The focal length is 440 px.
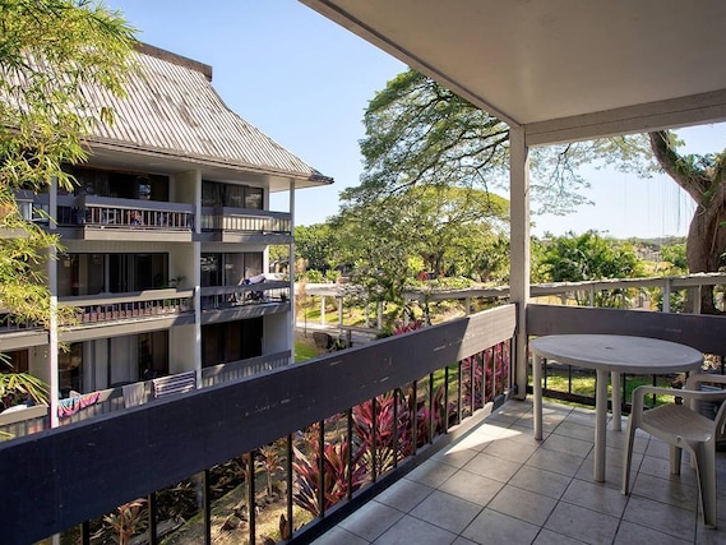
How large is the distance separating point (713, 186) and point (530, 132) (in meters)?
6.04

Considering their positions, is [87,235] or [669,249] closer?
[87,235]

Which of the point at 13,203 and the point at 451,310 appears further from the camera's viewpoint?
the point at 451,310

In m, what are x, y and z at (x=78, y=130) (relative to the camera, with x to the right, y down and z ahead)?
(-2.48, -1.23, 3.90)

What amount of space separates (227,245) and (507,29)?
11.1 metres

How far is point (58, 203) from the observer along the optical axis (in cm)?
899

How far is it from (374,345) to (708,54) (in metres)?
2.35

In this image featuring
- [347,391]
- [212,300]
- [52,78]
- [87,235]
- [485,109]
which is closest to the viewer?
[347,391]

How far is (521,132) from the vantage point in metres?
3.68

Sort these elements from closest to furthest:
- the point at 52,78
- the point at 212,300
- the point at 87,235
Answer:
the point at 52,78
the point at 87,235
the point at 212,300

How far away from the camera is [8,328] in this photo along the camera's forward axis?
8.48 meters

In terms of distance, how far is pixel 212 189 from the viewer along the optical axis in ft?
38.9

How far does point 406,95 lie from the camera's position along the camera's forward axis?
33.5 feet

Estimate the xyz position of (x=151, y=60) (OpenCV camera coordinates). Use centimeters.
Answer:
(-581, -582, 1226)

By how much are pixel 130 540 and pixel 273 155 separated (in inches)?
370

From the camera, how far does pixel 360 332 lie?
13251 mm

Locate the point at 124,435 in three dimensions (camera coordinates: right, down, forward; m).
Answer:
(-0.63, 0.43, 1.17)

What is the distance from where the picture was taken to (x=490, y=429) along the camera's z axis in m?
3.15

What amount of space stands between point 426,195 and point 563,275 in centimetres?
376

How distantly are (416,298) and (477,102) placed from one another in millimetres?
7554

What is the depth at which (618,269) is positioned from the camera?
405 inches

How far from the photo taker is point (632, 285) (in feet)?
20.8

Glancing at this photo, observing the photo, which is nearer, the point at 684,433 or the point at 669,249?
the point at 684,433
